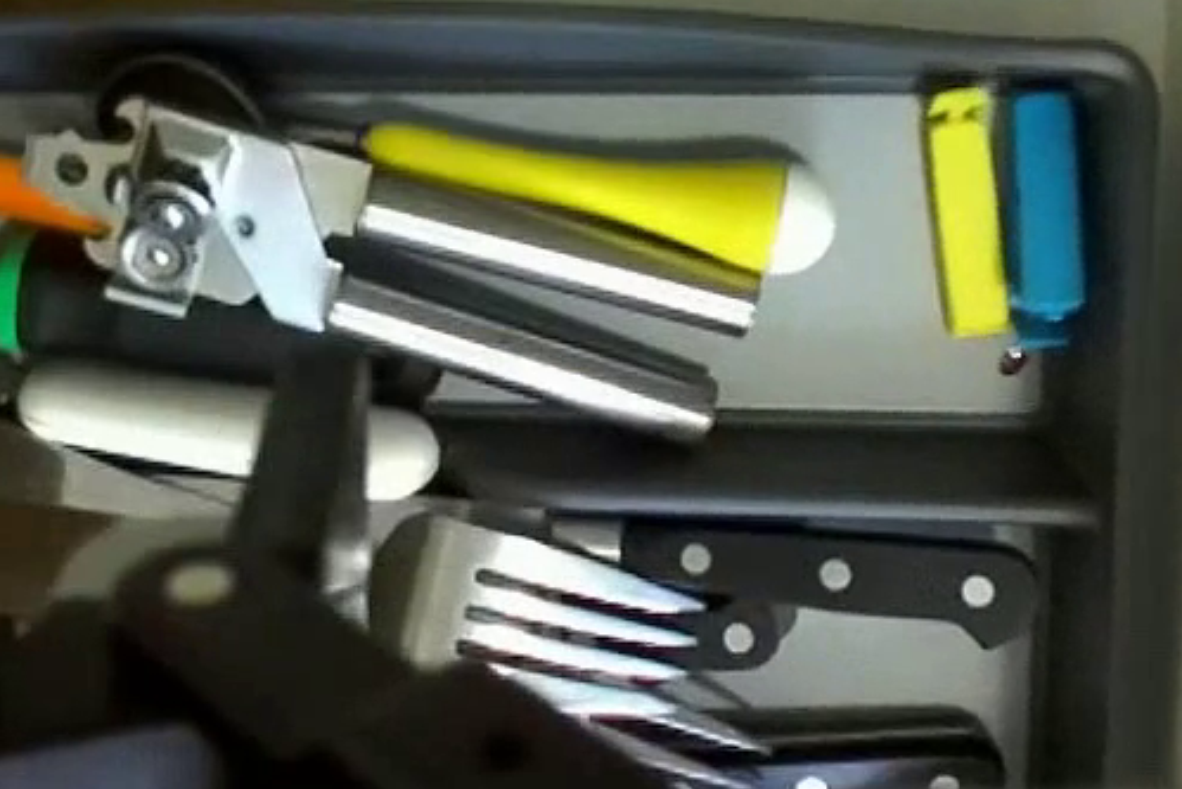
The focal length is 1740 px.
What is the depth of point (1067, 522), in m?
0.407
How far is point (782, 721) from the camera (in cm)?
44.2
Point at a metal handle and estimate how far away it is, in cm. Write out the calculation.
Pixel: (647, 399)
Endpoints: (329, 306), (714, 415)
Size in the image = √((714 − 329)² + (415 − 306)²) = 400 px
Physical size ≈ 9.7 cm
Distance from the camera = focal length × physical size / size in the image = 1740 × 9.7 / 400 = 42.2 cm
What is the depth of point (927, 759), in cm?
43.2
